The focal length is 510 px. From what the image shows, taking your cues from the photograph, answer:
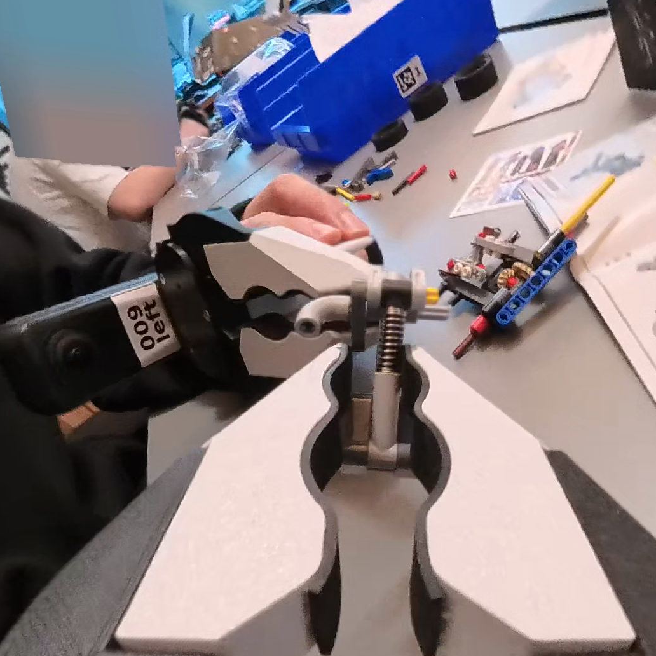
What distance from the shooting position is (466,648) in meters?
0.064

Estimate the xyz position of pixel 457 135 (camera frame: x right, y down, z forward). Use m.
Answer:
(0.132, -0.184, 0.523)

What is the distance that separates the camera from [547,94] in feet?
1.535

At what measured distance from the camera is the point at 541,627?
0.190 ft

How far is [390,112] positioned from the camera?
0.684m

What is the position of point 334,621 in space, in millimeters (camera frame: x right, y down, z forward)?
(3, 117, 189)

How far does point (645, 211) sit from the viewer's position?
258 millimetres

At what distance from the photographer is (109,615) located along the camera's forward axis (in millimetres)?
64

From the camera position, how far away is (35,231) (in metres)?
0.442

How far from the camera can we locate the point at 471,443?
3.58 inches

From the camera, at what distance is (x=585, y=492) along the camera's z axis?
7.8 centimetres

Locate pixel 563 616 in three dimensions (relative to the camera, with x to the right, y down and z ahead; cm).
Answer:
(3.1, 3.7, 5.9)
